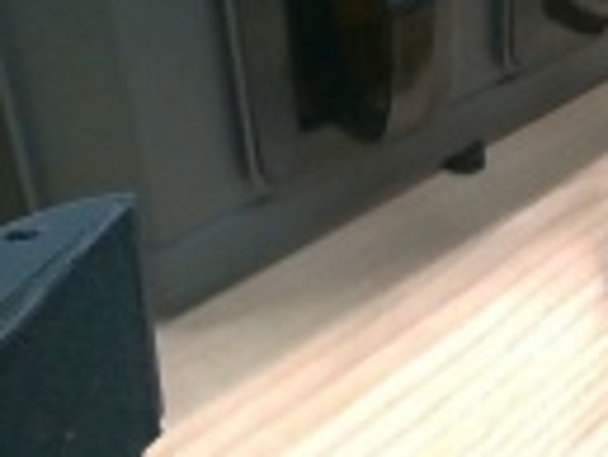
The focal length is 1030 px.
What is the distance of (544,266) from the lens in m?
0.321

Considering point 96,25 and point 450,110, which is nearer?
point 96,25

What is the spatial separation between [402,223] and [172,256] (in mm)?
87

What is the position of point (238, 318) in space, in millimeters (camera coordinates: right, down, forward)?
(-18, 26, 315)

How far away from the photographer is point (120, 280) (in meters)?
0.096

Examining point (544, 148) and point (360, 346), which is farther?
point (544, 148)

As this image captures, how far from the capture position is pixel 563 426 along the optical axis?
262mm

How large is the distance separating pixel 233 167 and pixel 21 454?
0.218 m

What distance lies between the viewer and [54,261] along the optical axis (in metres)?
0.088

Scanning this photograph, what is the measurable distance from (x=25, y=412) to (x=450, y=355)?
0.218 meters

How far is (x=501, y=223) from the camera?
1.130 ft

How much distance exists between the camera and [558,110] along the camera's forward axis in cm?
40.8

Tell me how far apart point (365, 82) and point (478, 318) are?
0.078 metres

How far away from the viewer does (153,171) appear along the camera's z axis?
0.280 m

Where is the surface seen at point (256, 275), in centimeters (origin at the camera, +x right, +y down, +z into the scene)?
(-1.3, 1.5, 33.2)

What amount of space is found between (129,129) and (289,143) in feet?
0.153

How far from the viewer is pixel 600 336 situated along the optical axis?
0.290m

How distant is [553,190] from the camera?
1.177 feet

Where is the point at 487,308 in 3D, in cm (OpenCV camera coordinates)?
(5.5, 2.4, 30.6)

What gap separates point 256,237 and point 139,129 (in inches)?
2.40

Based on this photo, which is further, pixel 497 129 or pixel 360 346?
pixel 497 129
